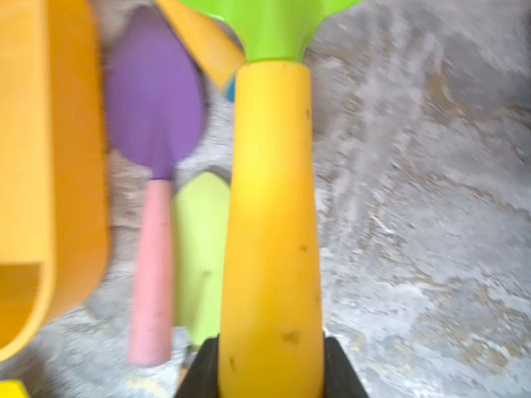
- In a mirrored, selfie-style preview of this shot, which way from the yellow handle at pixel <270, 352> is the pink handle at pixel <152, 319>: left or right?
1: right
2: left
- 1
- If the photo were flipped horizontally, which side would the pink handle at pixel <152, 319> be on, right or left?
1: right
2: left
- 1
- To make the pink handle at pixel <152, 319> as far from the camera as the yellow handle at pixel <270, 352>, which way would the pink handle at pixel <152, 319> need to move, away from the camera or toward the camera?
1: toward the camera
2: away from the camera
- 1
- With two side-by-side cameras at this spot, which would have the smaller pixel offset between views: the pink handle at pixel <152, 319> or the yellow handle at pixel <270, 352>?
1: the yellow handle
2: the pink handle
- 2
